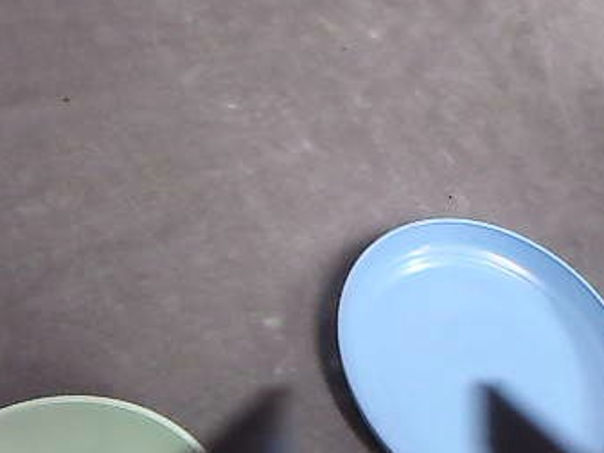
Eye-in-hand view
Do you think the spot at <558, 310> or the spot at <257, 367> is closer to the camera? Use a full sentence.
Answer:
Between the spot at <558, 310> and the spot at <257, 367>, the one closer to the camera is the spot at <257, 367>.
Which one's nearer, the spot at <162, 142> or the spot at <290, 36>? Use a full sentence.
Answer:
Of the spot at <162, 142> and the spot at <290, 36>, the camera is closer to the spot at <162, 142>.
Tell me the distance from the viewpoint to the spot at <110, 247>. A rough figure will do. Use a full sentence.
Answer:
The range from the camera to the spot at <110, 247> is 19 in.
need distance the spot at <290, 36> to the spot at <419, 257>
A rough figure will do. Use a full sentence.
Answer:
Going straight from the spot at <290, 36> to the spot at <419, 257> covers 9 in.
